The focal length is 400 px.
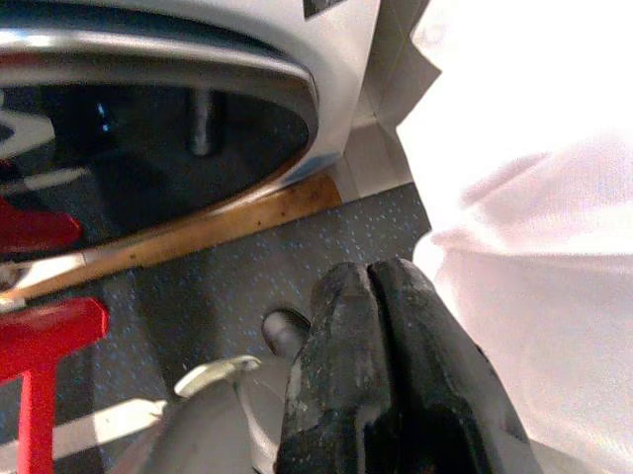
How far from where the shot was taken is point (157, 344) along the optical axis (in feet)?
2.063

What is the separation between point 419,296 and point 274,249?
57.6 centimetres

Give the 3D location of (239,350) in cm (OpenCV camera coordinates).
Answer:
(-12.1, 18.4, 62.9)

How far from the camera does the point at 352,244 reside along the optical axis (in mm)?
639

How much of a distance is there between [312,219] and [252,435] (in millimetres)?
435

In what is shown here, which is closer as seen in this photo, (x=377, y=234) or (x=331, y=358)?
(x=331, y=358)

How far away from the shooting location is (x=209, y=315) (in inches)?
24.99

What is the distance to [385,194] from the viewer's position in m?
0.645

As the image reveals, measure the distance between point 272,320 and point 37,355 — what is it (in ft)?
1.042

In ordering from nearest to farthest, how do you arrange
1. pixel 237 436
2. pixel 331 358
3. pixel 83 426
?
pixel 331 358 < pixel 237 436 < pixel 83 426

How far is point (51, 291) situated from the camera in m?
0.665

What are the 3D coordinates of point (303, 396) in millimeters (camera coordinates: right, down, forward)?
(-2, 25, 61)

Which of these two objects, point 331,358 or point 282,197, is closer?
point 331,358

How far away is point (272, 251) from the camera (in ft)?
2.105

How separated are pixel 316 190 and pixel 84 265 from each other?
42.3cm

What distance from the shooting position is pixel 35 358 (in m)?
0.531

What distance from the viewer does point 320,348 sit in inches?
2.59

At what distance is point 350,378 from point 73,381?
0.712 m

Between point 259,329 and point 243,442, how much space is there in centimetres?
40.5

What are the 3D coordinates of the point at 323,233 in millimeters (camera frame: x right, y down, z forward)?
(11, 1, 642)

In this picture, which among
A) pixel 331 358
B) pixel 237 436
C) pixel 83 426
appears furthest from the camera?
pixel 83 426

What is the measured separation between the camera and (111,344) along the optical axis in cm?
62.6
